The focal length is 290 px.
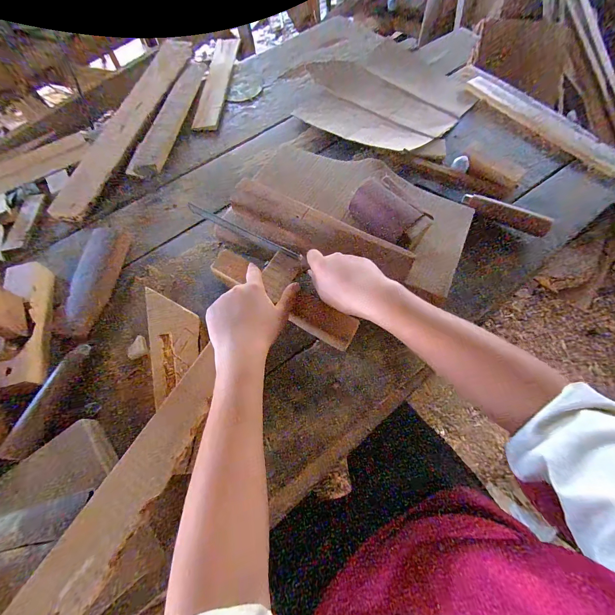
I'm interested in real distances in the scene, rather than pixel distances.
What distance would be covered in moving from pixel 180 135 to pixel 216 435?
1.935 ft

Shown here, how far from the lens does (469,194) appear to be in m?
0.50

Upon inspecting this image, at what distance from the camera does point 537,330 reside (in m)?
1.07

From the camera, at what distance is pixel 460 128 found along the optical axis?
0.59 m

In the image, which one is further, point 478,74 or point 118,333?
point 478,74

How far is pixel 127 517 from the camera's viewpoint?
0.25 meters

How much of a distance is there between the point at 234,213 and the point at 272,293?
18.1 centimetres

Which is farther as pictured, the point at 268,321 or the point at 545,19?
the point at 545,19

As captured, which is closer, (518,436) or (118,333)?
(518,436)

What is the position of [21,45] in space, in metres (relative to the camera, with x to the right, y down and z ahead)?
(-0.817, -0.748, 0.825)

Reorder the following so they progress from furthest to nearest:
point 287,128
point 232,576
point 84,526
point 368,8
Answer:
point 368,8 → point 287,128 → point 84,526 → point 232,576

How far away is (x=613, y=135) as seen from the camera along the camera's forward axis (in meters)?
1.22

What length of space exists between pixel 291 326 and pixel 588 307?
121.2 cm

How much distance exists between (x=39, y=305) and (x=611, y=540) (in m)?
0.63

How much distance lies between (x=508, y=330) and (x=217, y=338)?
1142 mm

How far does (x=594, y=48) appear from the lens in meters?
1.25

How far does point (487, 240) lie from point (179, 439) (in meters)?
0.55

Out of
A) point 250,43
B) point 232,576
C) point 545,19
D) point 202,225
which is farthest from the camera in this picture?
point 545,19

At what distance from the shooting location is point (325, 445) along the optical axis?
0.37 meters

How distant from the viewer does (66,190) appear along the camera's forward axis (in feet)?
1.72

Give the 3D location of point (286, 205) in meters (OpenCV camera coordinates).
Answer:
(-0.031, -0.152, 0.430)

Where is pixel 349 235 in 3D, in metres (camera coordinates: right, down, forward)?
(0.061, -0.104, 0.414)

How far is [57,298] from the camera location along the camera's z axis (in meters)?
0.41
